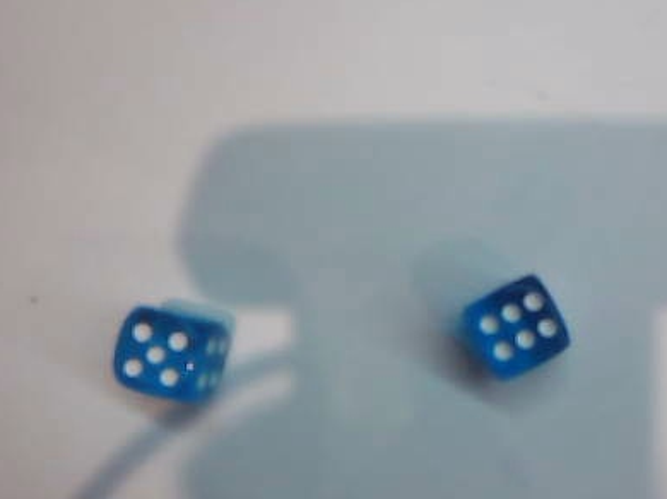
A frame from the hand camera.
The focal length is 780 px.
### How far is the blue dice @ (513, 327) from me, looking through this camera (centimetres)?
That's 10.4 cm.

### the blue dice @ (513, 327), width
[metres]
About 0.012 m across.

